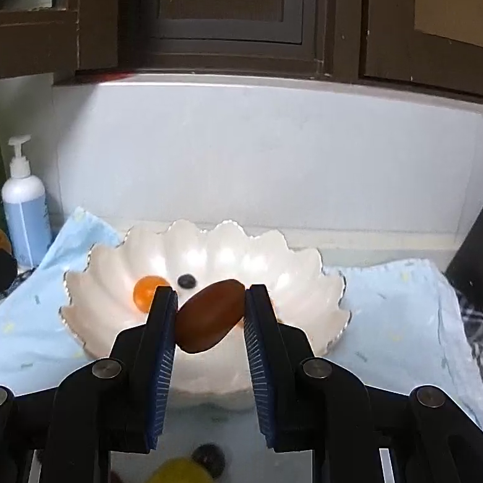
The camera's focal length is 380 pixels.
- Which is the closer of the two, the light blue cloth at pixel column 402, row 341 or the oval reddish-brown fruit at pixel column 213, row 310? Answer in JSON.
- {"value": "oval reddish-brown fruit"}
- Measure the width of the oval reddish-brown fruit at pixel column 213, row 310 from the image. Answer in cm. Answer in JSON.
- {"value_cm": 1.6}
